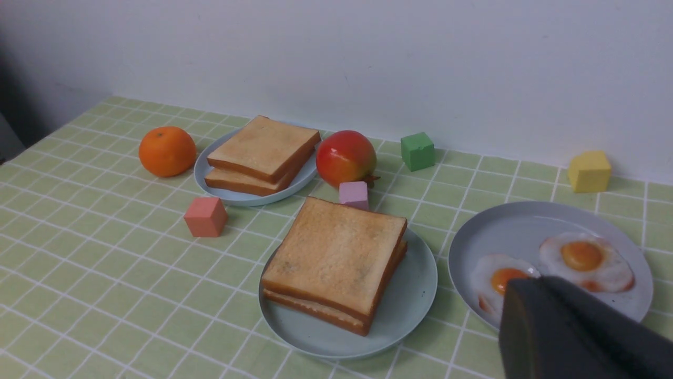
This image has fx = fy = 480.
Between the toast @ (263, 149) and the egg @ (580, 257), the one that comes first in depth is the egg.
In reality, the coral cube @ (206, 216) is 5.2 cm wide.
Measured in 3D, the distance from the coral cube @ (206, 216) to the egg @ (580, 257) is 41.6 cm.
